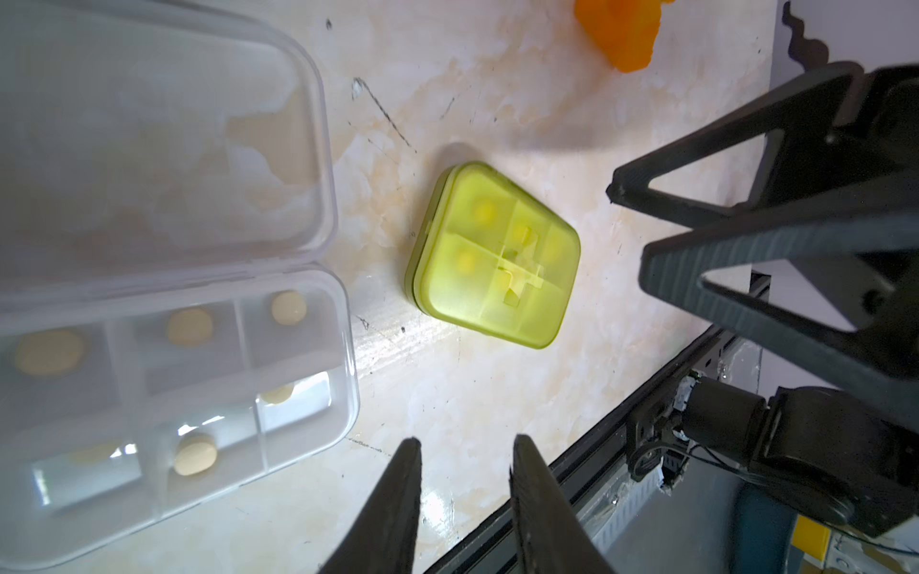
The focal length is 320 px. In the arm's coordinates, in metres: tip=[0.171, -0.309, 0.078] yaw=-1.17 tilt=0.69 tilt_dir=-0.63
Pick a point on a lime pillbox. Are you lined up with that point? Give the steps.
Lime pillbox: pixel (492, 254)
Spot straight below the gripper: (377, 379)
Offset right in the image ≈ 0.050 m
Offset up in the image ≈ 0.053 m
Image right, in the arm's axes = (cos(yaw), sin(yaw)) = (cos(-1.17), sin(-1.17)) = (0.390, -0.921)
Image up, in the arm's axes = (-sin(yaw), cos(yaw)) = (0.921, 0.390)
Move = offset right × image right + offset up × image up = 0.050 × (0.390, -0.921) + 0.053 × (0.921, 0.390) = (0.068, -0.025) m
New position = tip + move = (0.171, -0.309) + (0.068, -0.025) = (0.239, -0.334) m
Length of the move = √(0.068² + (-0.025)²) = 0.072 m
Lined up (within 0.02 m)? 0.072 ≥ 0.02, so no
